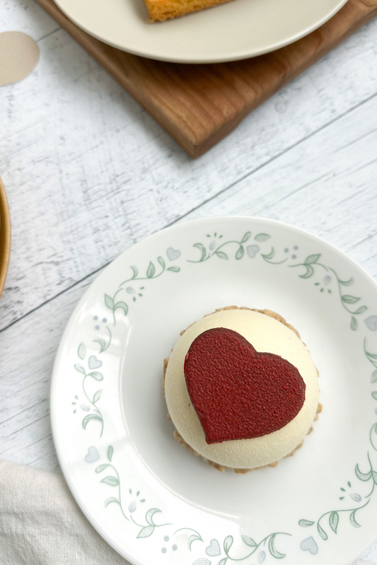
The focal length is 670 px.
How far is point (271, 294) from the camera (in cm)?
34.0
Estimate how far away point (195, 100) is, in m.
0.352
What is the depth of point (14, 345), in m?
0.355
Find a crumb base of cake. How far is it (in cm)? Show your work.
Location: (208, 460)
Endpoints: (223, 470), (257, 309)
Size in the image = sqrt((257 - 223)**2 + (470 - 309)**2) = 165 px
Real size ~ 8.0 cm
Distance from the camera = focal length * real size / size in the image = 670 * 8.0 / 165 = 32.5 cm
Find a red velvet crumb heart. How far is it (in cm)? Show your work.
Location: (240, 387)
Endpoints: (187, 354), (291, 419)
Size in the image = sqrt((291 - 187)**2 + (419 - 354)**2) = 123 px
Real size ~ 5.4 cm
Distance from the camera = focal length * real size / size in the image = 670 * 5.4 / 123 = 29.4 cm
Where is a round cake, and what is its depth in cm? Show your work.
Location: (240, 388)
Endpoints: (226, 307), (254, 467)
Size in the image = sqrt((254 - 226)**2 + (467 - 307)**2) = 162 px
Real size ~ 7.2 cm
Distance from the camera = focal length * real size / size in the image = 670 * 7.2 / 162 = 29.8 cm
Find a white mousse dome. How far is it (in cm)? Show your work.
Location: (261, 341)
Endpoints: (234, 467), (251, 310)
Size in the image = sqrt((251 - 234)**2 + (467 - 310)**2) = 158 px
Real size ~ 7.3 cm
Distance from the camera = focal length * real size / size in the image = 670 * 7.3 / 158 = 31.0 cm
